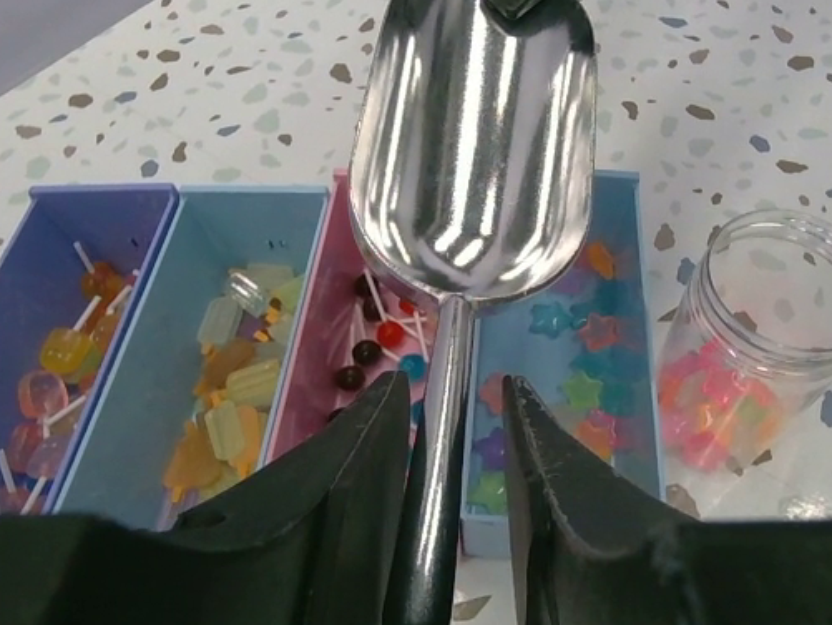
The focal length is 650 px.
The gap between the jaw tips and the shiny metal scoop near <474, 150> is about 0.06 m.
